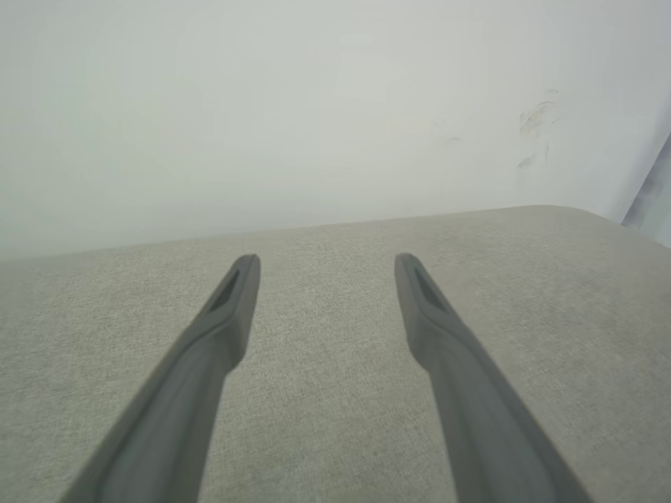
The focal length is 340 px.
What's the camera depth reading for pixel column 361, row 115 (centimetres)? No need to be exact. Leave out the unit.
53
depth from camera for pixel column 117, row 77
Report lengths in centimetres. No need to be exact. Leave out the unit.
40
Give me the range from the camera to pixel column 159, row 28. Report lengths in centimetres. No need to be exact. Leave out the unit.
39
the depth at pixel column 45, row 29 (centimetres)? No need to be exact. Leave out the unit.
35
